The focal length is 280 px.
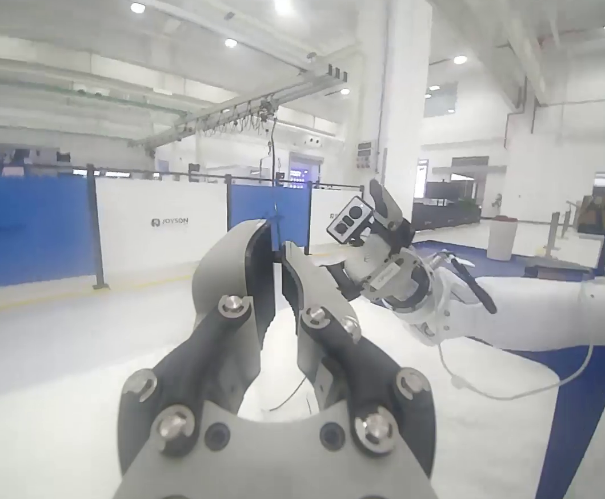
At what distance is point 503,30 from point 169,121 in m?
6.797

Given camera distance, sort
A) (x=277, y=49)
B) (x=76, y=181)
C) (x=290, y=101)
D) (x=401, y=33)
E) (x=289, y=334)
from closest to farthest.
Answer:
(x=289, y=334) → (x=76, y=181) → (x=401, y=33) → (x=277, y=49) → (x=290, y=101)

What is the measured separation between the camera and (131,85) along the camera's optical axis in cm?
457.0

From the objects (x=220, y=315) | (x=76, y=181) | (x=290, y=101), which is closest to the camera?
(x=220, y=315)

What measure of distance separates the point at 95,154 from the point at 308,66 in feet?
13.876

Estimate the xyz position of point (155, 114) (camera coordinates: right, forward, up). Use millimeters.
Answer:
(-2807, 4937, 2593)

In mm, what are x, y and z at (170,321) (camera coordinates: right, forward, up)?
(-1011, 2017, -555)

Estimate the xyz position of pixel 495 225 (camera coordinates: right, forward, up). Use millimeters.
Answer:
(661, 966, 81)

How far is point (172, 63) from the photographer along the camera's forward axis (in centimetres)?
468.3

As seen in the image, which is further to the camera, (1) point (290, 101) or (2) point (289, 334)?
(1) point (290, 101)

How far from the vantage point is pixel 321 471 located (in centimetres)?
5.4

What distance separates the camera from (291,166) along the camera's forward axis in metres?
5.755

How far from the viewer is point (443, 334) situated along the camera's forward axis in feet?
1.173

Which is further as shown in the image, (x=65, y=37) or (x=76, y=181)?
(x=65, y=37)

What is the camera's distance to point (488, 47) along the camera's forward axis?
18.055ft

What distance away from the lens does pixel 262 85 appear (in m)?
5.709

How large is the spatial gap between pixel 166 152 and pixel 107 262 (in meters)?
2.933

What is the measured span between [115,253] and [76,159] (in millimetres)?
2910

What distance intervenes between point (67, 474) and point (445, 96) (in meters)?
8.059

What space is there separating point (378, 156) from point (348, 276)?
505.8cm

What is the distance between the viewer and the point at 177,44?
4.571 meters

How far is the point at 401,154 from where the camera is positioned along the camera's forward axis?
16.499ft

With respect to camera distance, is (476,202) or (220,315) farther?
(476,202)
